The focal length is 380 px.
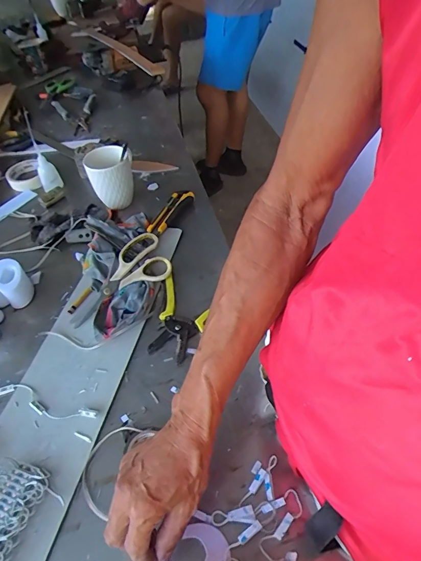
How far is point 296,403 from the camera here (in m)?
0.311

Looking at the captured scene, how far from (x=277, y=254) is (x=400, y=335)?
16.0cm

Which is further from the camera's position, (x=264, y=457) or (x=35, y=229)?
(x=35, y=229)

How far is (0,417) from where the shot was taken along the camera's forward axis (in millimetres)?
496

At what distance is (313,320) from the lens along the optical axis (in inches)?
11.48

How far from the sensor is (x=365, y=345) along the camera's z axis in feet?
0.837

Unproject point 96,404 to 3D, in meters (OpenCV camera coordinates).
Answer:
(-0.147, 0.161, 0.494)

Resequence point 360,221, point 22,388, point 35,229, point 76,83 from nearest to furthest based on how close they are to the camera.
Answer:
point 360,221, point 22,388, point 35,229, point 76,83

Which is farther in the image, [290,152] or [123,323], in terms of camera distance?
[123,323]

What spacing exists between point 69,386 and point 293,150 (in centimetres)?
41.0

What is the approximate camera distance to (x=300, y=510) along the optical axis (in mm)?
397

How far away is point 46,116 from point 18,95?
139mm

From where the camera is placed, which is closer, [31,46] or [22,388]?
[22,388]

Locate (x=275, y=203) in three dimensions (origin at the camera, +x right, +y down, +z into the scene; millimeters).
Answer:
(63, -75, 369)

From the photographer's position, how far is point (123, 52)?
47.07 inches

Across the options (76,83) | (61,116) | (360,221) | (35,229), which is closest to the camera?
(360,221)

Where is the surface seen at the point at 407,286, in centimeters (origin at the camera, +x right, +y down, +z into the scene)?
(12.0, 0.4, 23.2)

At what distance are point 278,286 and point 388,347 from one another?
0.479 feet

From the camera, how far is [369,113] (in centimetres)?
28.0

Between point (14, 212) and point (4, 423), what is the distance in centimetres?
45.6

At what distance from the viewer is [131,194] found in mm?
772

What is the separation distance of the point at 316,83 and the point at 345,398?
0.224m

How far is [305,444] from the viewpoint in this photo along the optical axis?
0.313m
